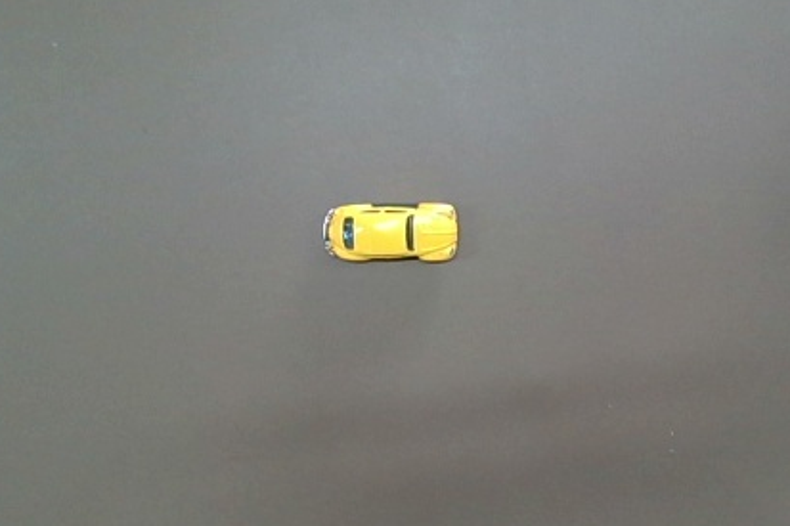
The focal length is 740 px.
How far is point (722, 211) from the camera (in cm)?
62.7
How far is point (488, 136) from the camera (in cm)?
61.8
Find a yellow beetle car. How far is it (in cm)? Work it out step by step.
Location: (358, 230)
Edge pixels: (324, 232), (458, 232)
Apparent span = 458 - 324 = 134 px
Physical span ≈ 11.0 cm
Depth = focal length * physical span / apparent span = 740 * 11.0 / 134 = 60.7 cm
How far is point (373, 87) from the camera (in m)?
0.612
